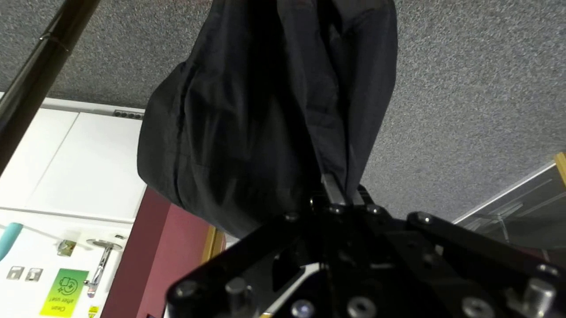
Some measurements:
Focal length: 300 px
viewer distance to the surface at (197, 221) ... 2560 millimeters
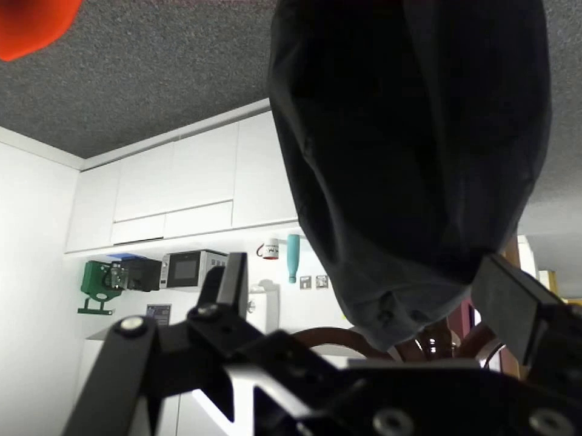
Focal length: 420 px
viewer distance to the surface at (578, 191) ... 4108 millimeters
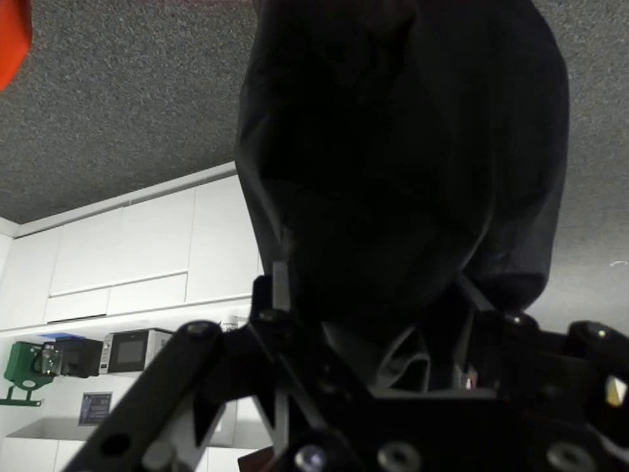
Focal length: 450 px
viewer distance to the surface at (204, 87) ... 2023 millimeters
